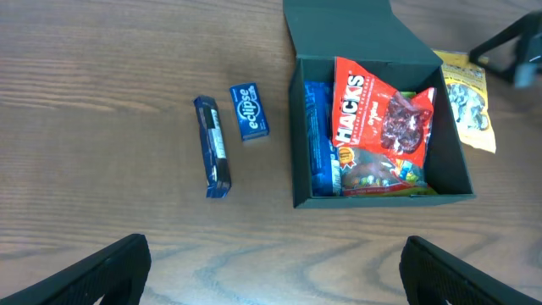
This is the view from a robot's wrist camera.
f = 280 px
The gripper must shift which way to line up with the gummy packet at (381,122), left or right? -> right
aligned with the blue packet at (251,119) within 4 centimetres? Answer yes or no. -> no
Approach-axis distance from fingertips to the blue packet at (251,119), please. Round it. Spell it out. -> twenty-nine centimetres
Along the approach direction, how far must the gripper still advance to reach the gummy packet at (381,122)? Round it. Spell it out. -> twenty-six centimetres
